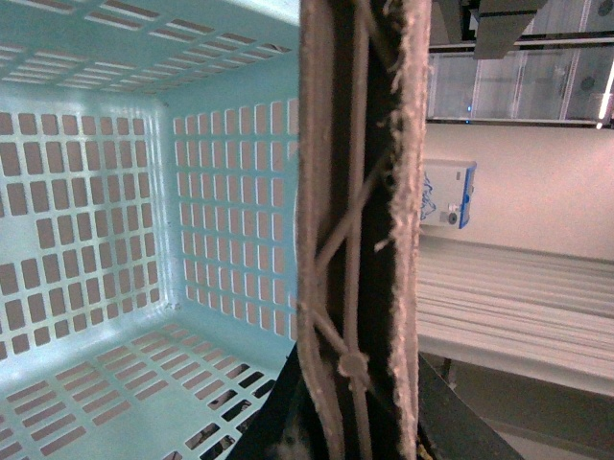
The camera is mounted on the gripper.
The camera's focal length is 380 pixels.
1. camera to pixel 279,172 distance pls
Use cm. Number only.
28.8
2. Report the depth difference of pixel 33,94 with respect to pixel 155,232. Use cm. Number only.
-9.8
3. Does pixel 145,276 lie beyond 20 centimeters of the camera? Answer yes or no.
yes
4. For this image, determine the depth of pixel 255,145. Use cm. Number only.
29.6
